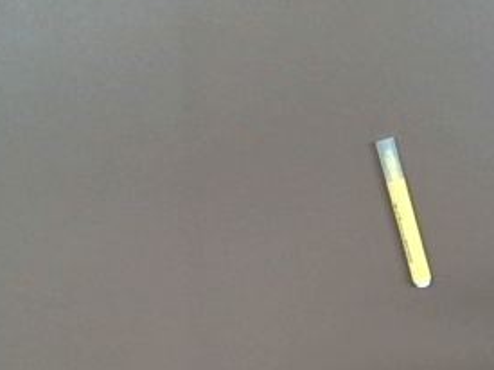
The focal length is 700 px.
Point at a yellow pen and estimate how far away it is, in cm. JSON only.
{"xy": [390, 157], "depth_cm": 58.5}
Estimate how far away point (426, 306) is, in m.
0.62
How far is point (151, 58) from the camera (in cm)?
56.3
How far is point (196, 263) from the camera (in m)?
0.61
